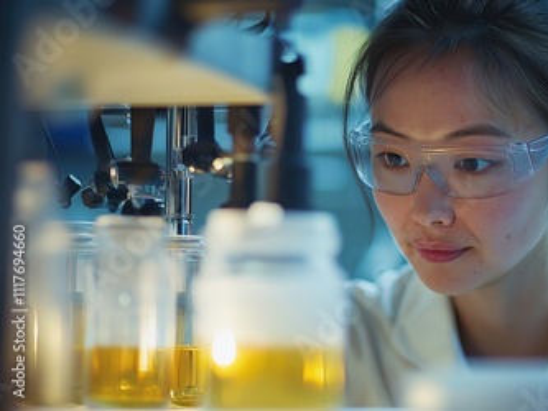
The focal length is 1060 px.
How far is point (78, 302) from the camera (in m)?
0.903
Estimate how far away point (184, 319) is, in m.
0.919
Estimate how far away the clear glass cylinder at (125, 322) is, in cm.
88.4
